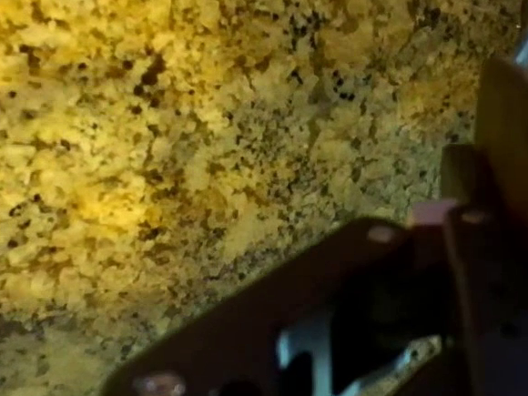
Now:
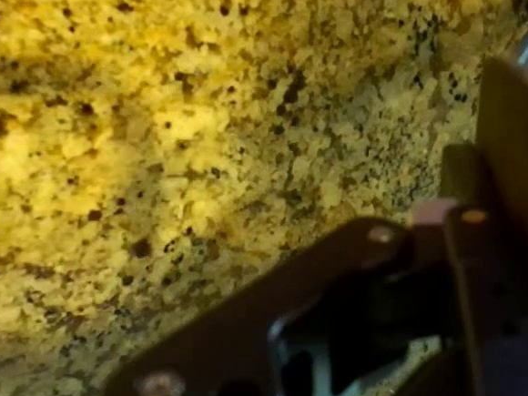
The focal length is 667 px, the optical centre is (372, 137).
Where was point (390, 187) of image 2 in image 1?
[265, 178]
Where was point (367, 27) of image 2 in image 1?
[236, 18]
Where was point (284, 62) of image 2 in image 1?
[141, 44]
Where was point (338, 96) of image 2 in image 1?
[203, 83]
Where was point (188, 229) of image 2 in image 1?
[37, 196]
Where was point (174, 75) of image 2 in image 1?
[18, 46]
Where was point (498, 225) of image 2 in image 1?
on the gripper
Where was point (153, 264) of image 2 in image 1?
out of view
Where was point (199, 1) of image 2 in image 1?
out of view
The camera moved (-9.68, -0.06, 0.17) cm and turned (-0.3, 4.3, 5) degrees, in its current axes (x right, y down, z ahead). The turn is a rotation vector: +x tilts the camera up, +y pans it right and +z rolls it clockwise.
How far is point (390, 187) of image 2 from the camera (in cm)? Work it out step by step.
In image 1: (265, 178)
Lens distortion: small
With the camera's turn undone = (265, 178) rotated by (0.3, -4.3, -5) degrees = (217, 187)
Disparity in x = 217 − 390 = -173 px
Pixels from centre = 217 − 372 = -155 px
Depth = (focal length × move right − pixels from centre × move ahead) ÷ disparity = (667 × (-9.68) − (-155) × 0.17) ÷ (-173) = (-6456.56 − (-26.35)) ÷ (-173) = -6430.21 ÷ (-173) = 37.2 cm
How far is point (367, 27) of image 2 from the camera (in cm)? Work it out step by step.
In image 1: (236, 18)
Lens distortion: small
With the camera's turn undone = (236, 18) rotated by (0.3, -4.3, -5) degrees = (173, 27)
Disparity in x = 173 − 367 = -194 px
Pixels from centre = 173 − 372 = -199 px
Depth = (focal length × move right − pixels from centre × move ahead) ÷ disparity = (667 × (-9.68) − (-199) × 0.17) ÷ (-194) = (-6456.56 − (-33.83)) ÷ (-194) = -6422.73 ÷ (-194) = 33.1 cm
